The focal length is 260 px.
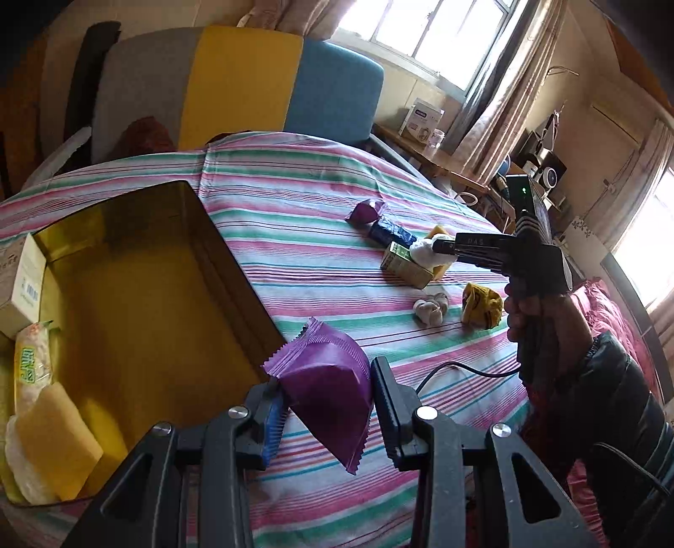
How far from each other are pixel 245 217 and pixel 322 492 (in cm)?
31.8

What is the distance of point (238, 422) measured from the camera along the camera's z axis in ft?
0.228

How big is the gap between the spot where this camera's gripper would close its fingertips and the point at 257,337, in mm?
95

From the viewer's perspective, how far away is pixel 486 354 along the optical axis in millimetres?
307

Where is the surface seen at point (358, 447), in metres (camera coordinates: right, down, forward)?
(0.011, 0.064, 0.095)

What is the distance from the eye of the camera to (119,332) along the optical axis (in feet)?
0.564

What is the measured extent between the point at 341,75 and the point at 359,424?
1.082m

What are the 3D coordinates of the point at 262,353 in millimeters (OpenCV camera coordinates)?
(-56, 48, 202)

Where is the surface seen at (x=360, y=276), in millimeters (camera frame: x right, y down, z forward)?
(36, -24, 324)

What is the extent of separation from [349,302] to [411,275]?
116 millimetres

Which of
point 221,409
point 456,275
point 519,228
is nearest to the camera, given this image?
point 221,409

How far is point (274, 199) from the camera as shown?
0.371m

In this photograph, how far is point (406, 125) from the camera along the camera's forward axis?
105.6 centimetres

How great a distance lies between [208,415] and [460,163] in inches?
69.02

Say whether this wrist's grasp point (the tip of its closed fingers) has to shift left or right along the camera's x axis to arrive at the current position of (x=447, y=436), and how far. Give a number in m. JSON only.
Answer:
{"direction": "right", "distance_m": 0.033}

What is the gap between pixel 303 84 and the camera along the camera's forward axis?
0.700 meters

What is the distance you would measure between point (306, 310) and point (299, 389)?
0.166 metres

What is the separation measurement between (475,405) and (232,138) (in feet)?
2.028

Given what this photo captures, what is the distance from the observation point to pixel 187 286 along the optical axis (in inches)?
8.89

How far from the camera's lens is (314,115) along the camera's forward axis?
2.608ft

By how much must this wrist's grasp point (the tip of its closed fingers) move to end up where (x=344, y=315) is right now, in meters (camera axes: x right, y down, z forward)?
(0.014, -0.013, 0.141)

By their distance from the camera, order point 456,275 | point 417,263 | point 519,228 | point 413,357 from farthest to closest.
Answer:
point 456,275 → point 417,263 → point 413,357 → point 519,228

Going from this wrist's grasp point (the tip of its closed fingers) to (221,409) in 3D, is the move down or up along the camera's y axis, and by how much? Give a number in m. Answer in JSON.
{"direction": "down", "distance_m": 0.052}

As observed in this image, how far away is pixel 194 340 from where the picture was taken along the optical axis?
19.7 centimetres

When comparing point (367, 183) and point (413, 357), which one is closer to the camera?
point (413, 357)

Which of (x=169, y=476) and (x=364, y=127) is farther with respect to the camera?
(x=364, y=127)

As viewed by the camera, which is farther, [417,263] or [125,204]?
[417,263]
